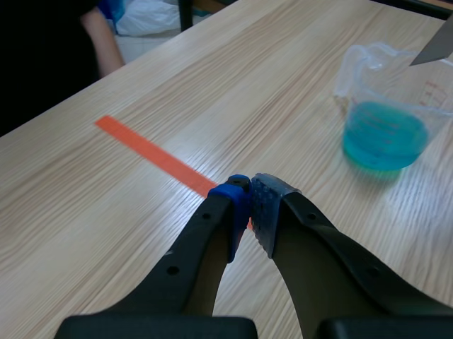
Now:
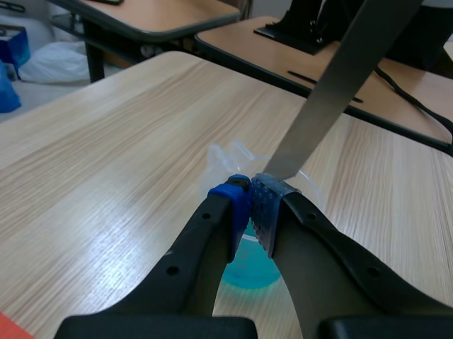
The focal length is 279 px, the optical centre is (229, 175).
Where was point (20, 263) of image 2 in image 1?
[195, 142]
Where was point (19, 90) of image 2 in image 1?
[118, 44]
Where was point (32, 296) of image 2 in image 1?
[210, 163]
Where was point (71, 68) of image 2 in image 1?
[160, 19]
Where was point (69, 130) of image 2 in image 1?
[206, 50]
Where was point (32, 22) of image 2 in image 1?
out of view
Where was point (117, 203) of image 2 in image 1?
[257, 105]
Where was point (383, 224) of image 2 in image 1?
out of view
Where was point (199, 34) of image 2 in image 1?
out of view
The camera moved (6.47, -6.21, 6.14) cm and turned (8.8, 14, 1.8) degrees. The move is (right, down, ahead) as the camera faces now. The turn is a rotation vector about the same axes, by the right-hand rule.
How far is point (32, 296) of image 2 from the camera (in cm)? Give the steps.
Same point in image 1: (210, 163)
Lens distortion: small
Corrected for the turn = (210, 163) rotated by (-8.8, -14, -1.8) degrees = (139, 208)
Disparity in x = 139 - 32 = 107 px
Pixels from centre = 139 - 229 = -90 px
Depth = (focal length × move right - pixels from centre × move ahead) / disparity = (279 × 6.47 - (-90) × 6.14) / 107 = (1805.13 - (-552.6)) / 107 = 2357.73 / 107 = 22.0 cm
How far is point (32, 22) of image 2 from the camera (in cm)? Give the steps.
Same point in image 1: out of view, so can't triangulate
Depth by eye ≈ 181.8 cm
